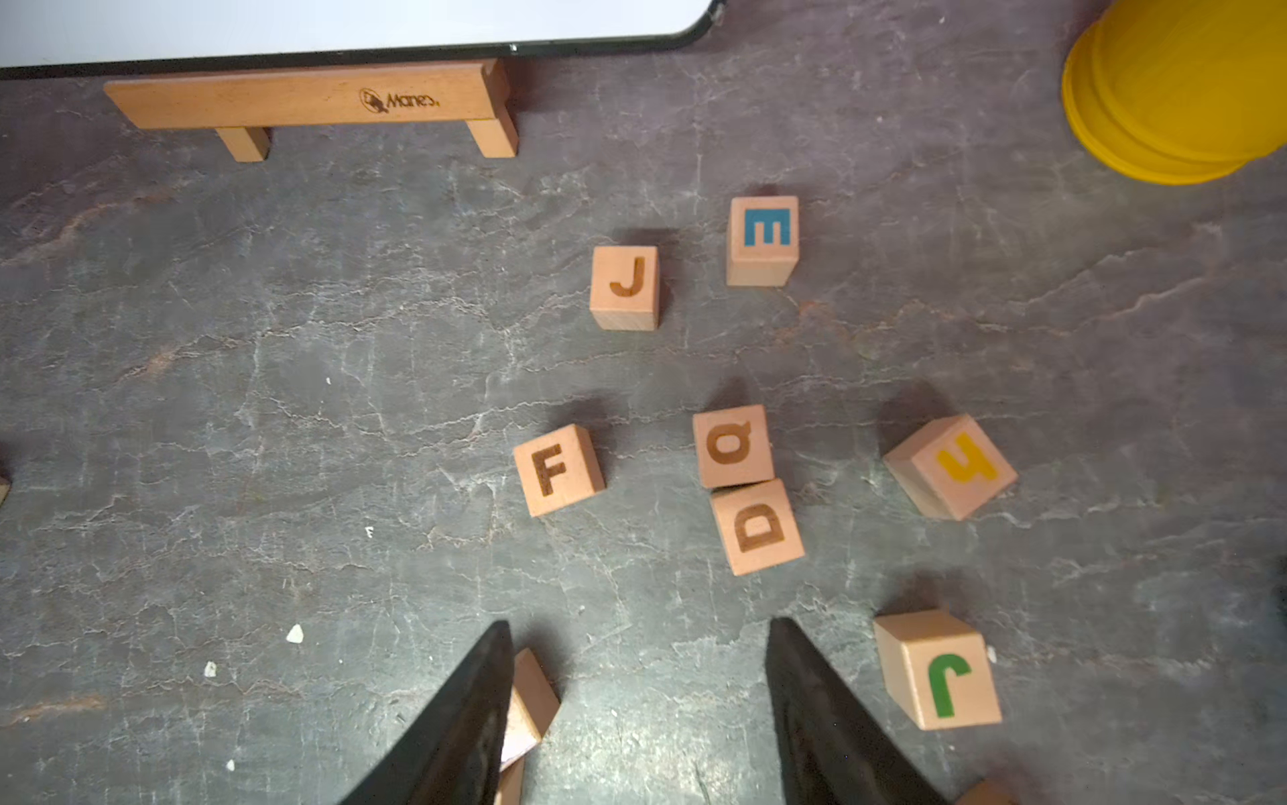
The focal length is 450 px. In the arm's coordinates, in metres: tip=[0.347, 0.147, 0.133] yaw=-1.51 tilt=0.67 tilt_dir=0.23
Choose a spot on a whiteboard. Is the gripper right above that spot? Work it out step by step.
Whiteboard: pixel (413, 29)
Spot straight below the gripper: (673, 562)
Offset right in the picture ≈ -0.108 m
Offset up in the picture ≈ 0.216 m
Picture right, in the arm's axes = (cos(yaw), sin(yaw)) = (cos(-1.51), sin(-1.51)) = (0.061, -0.998)
Picture up, in the arm's axes = (-sin(yaw), cos(yaw)) = (0.998, 0.061)
Move = offset right × picture right + offset up × picture up = -0.108 × (0.061, -0.998) + 0.216 × (0.998, 0.061) = (0.209, 0.121) m
Goal = tip + move = (0.347, 0.147) + (0.209, 0.121) = (0.556, 0.268) m
Length of the move = √(0.209² + 0.121²) = 0.241 m
Lined up (within 0.02 m)? 0.241 ≥ 0.02, so no
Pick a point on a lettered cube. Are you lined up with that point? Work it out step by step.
Lettered cube: pixel (936, 669)
Spot straight below the gripper: (673, 562)
Offset right in the picture ≈ 0.099 m
Offset up in the picture ≈ -0.030 m
Picture right, in the arm's axes = (cos(yaw), sin(yaw)) = (cos(-1.51), sin(-1.51)) = (0.061, -0.998)
Picture up, in the arm's axes = (-sin(yaw), cos(yaw)) = (0.998, 0.061)
Move = offset right × picture right + offset up × picture up = 0.099 × (0.061, -0.998) + (-0.030) × (0.998, 0.061) = (-0.024, -0.101) m
Goal = tip + move = (0.347, 0.147) + (-0.024, -0.101) = (0.323, 0.046) m
Length of the move = √((-0.024)² + (-0.101)²) = 0.104 m
Lined up (within 0.02 m)? 0.104 ≥ 0.02, so no
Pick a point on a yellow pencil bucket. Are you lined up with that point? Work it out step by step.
Yellow pencil bucket: pixel (1141, 65)
Spot straight below the gripper: (673, 562)
Offset right in the picture ≈ 0.199 m
Offset up in the picture ≈ 0.193 m
Picture right, in the arm's axes = (cos(yaw), sin(yaw)) = (cos(-1.51), sin(-1.51)) = (0.061, -0.998)
Picture up, in the arm's axes = (-sin(yaw), cos(yaw)) = (0.998, 0.061)
Move = offset right × picture right + offset up × picture up = 0.199 × (0.061, -0.998) + 0.193 × (0.998, 0.061) = (0.205, -0.187) m
Goal = tip + move = (0.347, 0.147) + (0.205, -0.187) = (0.552, -0.040) m
Length of the move = √(0.205² + (-0.187)²) = 0.277 m
Lined up (within 0.02 m)? 0.277 ≥ 0.02, so no
